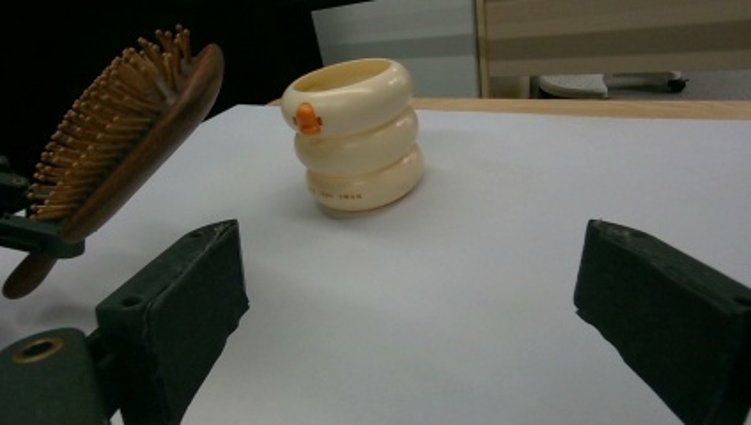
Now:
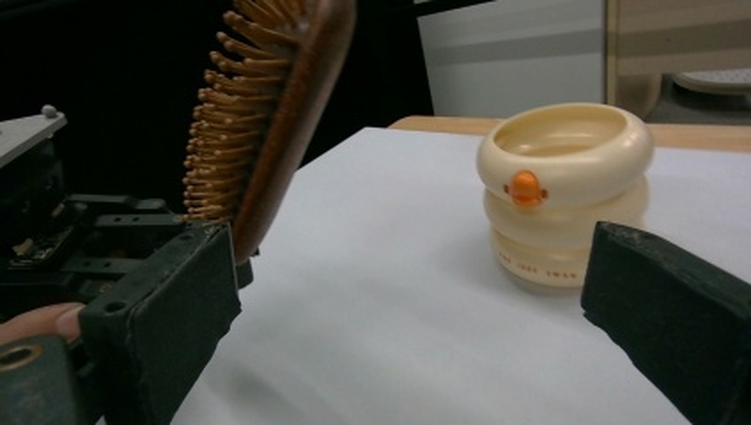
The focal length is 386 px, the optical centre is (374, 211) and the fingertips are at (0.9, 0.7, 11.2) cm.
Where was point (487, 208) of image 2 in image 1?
[296, 148]
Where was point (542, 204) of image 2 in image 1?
[321, 132]
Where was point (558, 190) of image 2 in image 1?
[330, 117]
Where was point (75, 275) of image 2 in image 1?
out of view
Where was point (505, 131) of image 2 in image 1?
[310, 81]
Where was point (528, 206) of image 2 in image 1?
[311, 134]
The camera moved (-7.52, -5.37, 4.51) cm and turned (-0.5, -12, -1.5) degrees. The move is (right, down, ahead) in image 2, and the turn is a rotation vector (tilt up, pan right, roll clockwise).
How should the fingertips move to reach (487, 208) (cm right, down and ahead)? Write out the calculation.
Match in image 1: (296, 148)
Lens distortion: small
Corrected for the turn = (296, 148) rotated by (0.5, 12, 1.5) degrees = (379, 145)
Disparity in x = 379 - 487 = -108 px
Pixels from centre = 379 - 374 = 5 px
Depth = (focal length * move right - pixels from centre * move ahead) / disparity = (386 * (-7.52) - 5 * 4.51) / (-108) = (-2902.72 - 22.55) / (-108) = -2925.27 / (-108) = 27.1 cm
Right of the camera = (x - centre x) * depth / focal length = (487 - 374) * 27.1 / 386 = 7.9 cm
Down from the camera = (y - centre y) * depth / focal length = (208 - 211) * 27.1 / 386 = -0.2 cm
Offset = (right, down, depth) - fingertips = (7.9, -0.2, 27.1) - (0.9, 0.7, 11.2) = (7.0, -0.9, 15.9) cm
Is that point where the fingertips would close? no
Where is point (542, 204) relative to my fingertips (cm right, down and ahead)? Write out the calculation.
Match in image 1: (321, 132)
Lens distortion: small
Corrected for the turn = (321, 132) rotated by (0.5, 12, 1.5) degrees = (404, 129)
Disparity in x = 404 - 542 = -138 px
Pixels from centre = 404 - 374 = 30 px
Depth = (focal length * move right - pixels from centre * move ahead) / disparity = (386 * (-7.52) - 30 * 4.51) / (-138) = (-2902.72 - 135.3) / (-138) = -3038.02 / (-138) = 22.0 cm
Right of the camera = (x - centre x) * depth / focal length = (542 - 374) * 22.0 / 386 = 9.6 cm
Down from the camera = (y - centre y) * depth / focal length = (204 - 211) * 22.0 / 386 = -0.4 cm
Offset = (right, down, depth) - fingertips = (9.6, -0.4, 22.0) - (0.9, 0.7, 11.2) = (8.7, -1.1, 10.8) cm
Is that point where the fingertips would close? no
